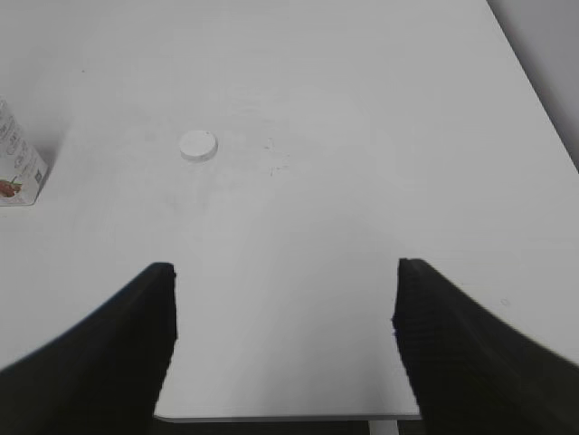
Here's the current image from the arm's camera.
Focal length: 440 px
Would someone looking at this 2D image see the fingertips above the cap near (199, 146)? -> No.
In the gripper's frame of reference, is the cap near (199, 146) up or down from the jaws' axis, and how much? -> 7.0 cm down.
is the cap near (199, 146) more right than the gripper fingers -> no
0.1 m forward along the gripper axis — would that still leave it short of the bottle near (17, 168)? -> yes
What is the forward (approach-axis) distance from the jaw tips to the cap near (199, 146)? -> 35.9 cm.
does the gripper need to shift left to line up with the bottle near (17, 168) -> yes
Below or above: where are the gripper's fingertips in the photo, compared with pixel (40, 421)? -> Above.
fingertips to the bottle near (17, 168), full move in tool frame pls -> 24.1 cm left; 6.9 cm down; 29.2 cm forward.
